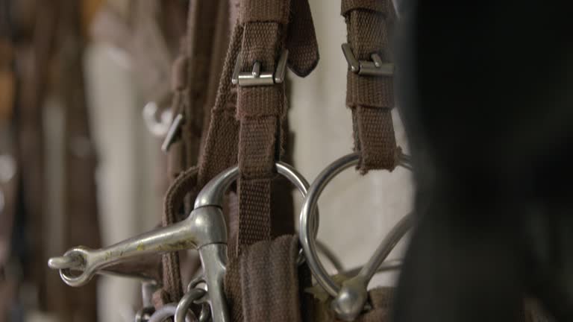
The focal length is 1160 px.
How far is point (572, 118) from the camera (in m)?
0.431
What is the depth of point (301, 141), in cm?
73.6
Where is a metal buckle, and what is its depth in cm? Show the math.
Pixel: (258, 74)
Endpoints: (231, 78), (286, 68)
Size in the image = √((286 - 231)² + (78 - 68)²) = 56 px
Actual size ≈ 2.8 cm
Distance from the camera = focal length × actual size / size in the image = 1160 × 2.8 / 56 = 58.0 cm
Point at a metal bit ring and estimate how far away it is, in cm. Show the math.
Pixel: (309, 218)
Endpoints: (316, 281), (342, 157)
Size in the image = √((342 - 316)² + (281 - 157)²) = 127 px
Actual size ≈ 6.2 cm
Distance from the camera = focal length × actual size / size in the image = 1160 × 6.2 / 127 = 56.6 cm
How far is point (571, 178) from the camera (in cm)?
43.5
